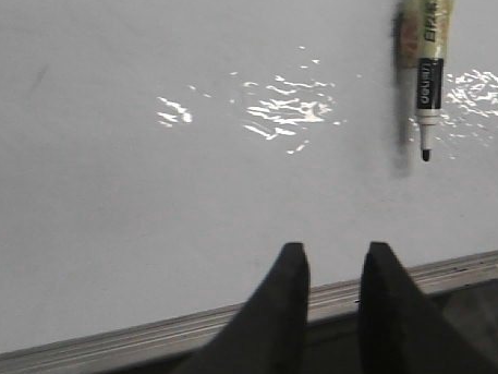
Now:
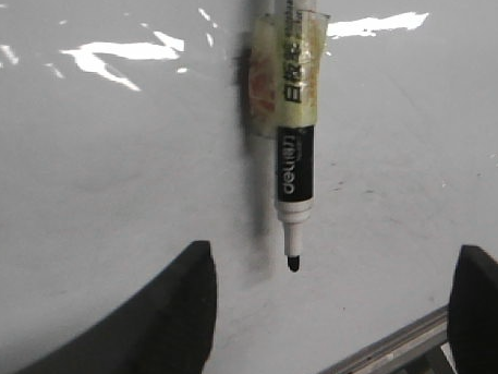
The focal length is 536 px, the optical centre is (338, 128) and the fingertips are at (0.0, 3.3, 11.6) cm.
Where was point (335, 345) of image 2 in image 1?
[454, 242]
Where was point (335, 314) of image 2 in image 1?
[455, 218]
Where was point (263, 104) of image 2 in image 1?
[409, 45]
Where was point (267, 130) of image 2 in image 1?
[411, 62]
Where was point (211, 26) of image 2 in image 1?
out of view
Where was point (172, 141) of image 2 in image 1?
[350, 68]
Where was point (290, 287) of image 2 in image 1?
[422, 187]
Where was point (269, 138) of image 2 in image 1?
[413, 67]
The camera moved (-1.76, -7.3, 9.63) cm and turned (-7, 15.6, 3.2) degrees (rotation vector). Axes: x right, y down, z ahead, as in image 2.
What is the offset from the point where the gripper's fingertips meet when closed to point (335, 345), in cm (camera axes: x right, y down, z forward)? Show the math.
Same point in image 1: (454, 242)
Lens distortion: small
Corrected for the turn = (454, 242) rotated by (7, -15.6, -3.2) degrees = (310, 171)
Shift in y = 171 - 345 = -174 px
Pixels from centre = 171 - 128 = 43 px
Depth = (focal length * move down - pixels from centre * move ahead) / shift = (536 * (-7.3) - 43 * 9.63) / (-174) = (-3912.8 - 414.09) / (-174) = -4326.89 / (-174) = 24.9 cm
Right of the camera ≈ -0.2 cm
Down from the camera ≈ 9.9 cm
Offset = (right, down, depth) - fingertips = (-0.2, 9.9, 24.9) - (0.0, 3.3, 11.6) = (-0.2, 6.6, 13.3) cm
Between the fingers? no
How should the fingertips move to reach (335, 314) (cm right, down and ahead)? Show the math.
Same point in image 1: (455, 218)
Lens distortion: small
Corrected for the turn = (455, 218) rotated by (7, -15.6, -3.2) degrees = (309, 148)
Shift in y = 148 - 314 = -166 px
Pixels from centre = 148 - 128 = 20 px
Depth = (focal length * move down - pixels from centre * move ahead) / shift = (536 * (-7.3) - 20 * 9.63) / (-166) = (-3912.8 - 192.6) / (-166) = -4105.4 / (-166) = 24.7 cm
Right of the camera = (x - centre x) * depth / focal length = (335 - 338) * 24.7 / 536 = -0.1 cm
Down from the camera = (y - centre y) * depth / focal length = (314 - 128) * 24.7 / 536 = 8.6 cm
Offset = (right, down, depth) - fingertips = (-0.1, 8.6, 24.7) - (0.0, 3.3, 11.6) = (-0.1, 5.3, 13.1) cm
Between the fingers? no
